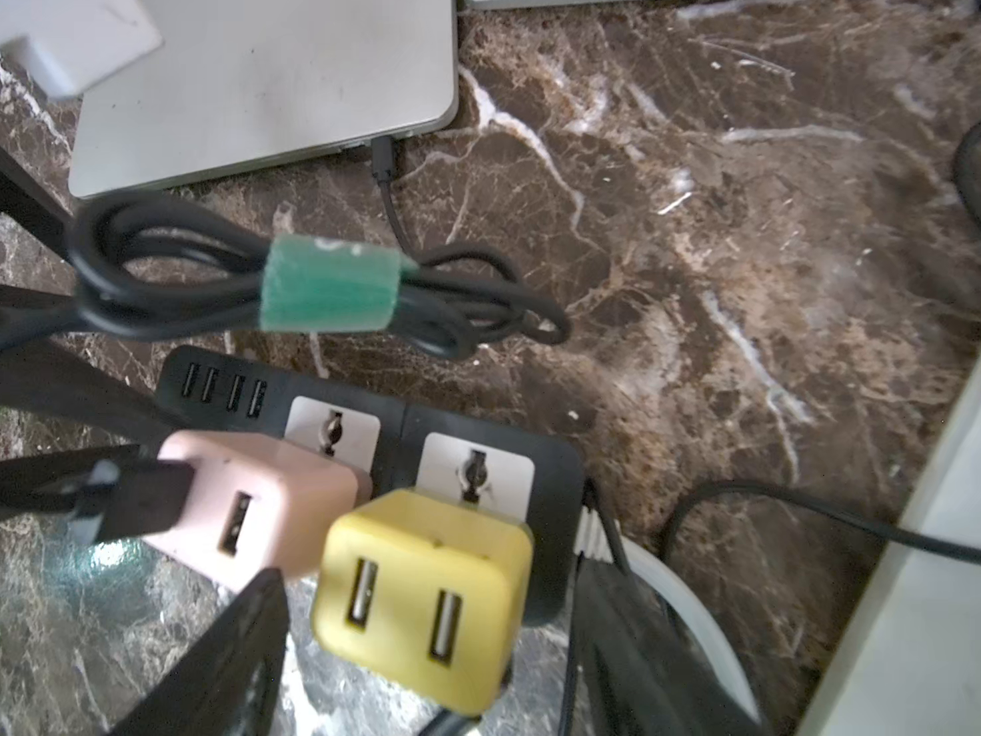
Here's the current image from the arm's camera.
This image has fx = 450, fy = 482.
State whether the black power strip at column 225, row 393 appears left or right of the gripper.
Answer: left
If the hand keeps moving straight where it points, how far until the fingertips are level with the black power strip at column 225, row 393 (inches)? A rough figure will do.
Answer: 3
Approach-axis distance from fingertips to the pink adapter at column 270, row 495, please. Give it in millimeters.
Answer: 12
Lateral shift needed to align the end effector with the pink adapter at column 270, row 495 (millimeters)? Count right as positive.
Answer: -37
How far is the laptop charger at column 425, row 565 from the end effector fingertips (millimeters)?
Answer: 10
